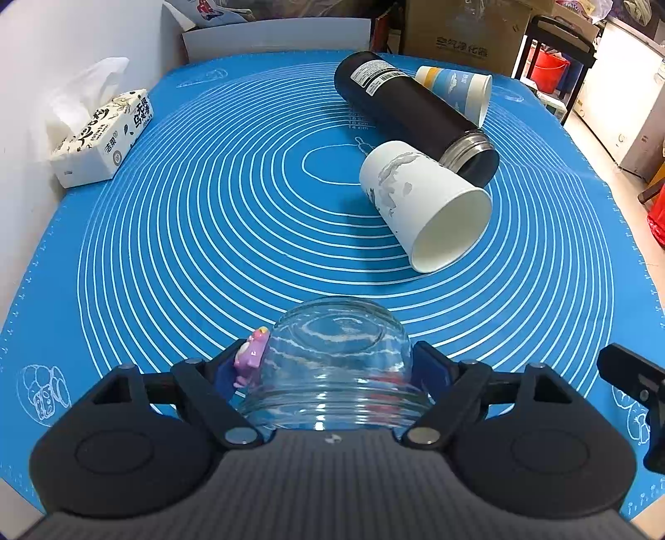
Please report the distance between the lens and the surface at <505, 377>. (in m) 0.086 m
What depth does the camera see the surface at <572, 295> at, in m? 0.197 m
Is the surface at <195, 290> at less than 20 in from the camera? yes
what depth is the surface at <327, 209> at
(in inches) 9.4 in
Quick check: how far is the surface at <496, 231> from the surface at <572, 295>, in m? 0.087 m
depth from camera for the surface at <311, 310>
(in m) 0.129 m
